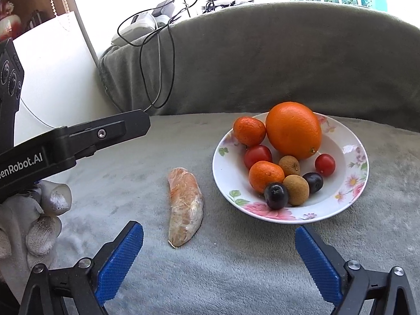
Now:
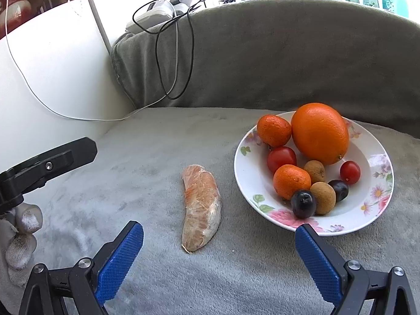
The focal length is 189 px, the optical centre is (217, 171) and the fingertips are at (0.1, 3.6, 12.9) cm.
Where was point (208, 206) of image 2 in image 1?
[189, 204]
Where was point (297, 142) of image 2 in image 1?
[272, 140]
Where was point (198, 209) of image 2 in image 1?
[181, 207]
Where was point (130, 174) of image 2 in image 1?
[120, 180]
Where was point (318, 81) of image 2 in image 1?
[294, 81]
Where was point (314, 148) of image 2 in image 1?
[287, 144]
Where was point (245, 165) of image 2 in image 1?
[222, 164]
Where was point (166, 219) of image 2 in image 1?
[154, 219]
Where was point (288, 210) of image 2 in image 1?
[262, 203]
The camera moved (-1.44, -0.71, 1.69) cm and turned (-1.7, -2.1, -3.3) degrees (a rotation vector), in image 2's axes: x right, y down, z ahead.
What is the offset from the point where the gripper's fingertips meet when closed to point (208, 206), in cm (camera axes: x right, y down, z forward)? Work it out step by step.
In image 1: (189, 204)
Lens distortion: small
With the camera's turn undone = (189, 204) rotated by (1.7, 2.1, 3.3) degrees = (194, 197)
Disparity in x = 194 - 208 = -14 px
Pixels from centre = 194 - 217 = -23 px
Depth = (focal length * move right - pixels from centre * move ahead) / disparity = (189 * (-1.44) - (-23) * 1.69) / (-14) = (-272.16 - (-38.87)) / (-14) = -233.29 / (-14) = 16.7 cm
Right of the camera = (x - centre x) * depth / focal length = (208 - 217) * 16.7 / 189 = -0.8 cm
Down from the camera = (y - centre y) * depth / focal length = (206 - 171) * 16.7 / 189 = 3.1 cm
From the fingertips = (right, down, depth) - fingertips = (-0.8, 3.1, 16.7) - (0.1, 3.6, 12.9) = (-0.9, -0.5, 3.8) cm
Between the fingers? no
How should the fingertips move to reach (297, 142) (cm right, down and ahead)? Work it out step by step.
In image 1: (272, 140)
Lens distortion: too large to triangulate
Depth ≈ 19.1 cm
Right of the camera ≈ 8.7 cm
Down from the camera ≈ -3.1 cm
From the fingertips = (right, down, depth) - fingertips = (8.7, -3.1, 19.1) - (0.1, 3.6, 12.9) = (8.6, -6.7, 6.2) cm
Between the fingers? no
